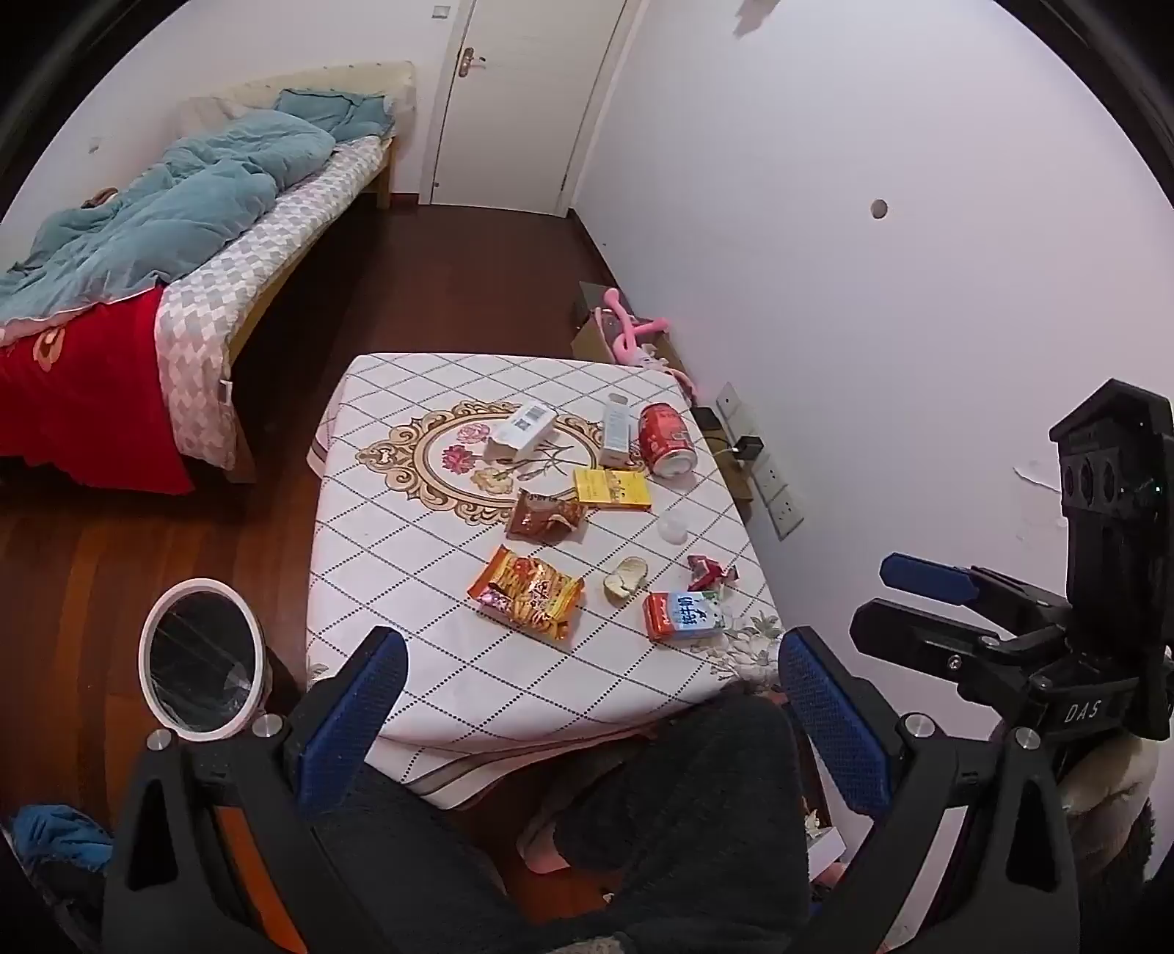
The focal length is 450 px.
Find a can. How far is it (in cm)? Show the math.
Pixel: (666, 445)
Opposite edges: (640, 450), (687, 430)
Size in the image = sqrt((687 - 640)^2 + (450 - 430)^2) = 51 px
Real size: about 7.1 cm
Depth = focal length * real size / size in the image = 450 * 7.1 / 51 = 62.6 cm
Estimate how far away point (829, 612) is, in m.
0.809
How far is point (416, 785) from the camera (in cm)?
33.8
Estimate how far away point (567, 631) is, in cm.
42.7
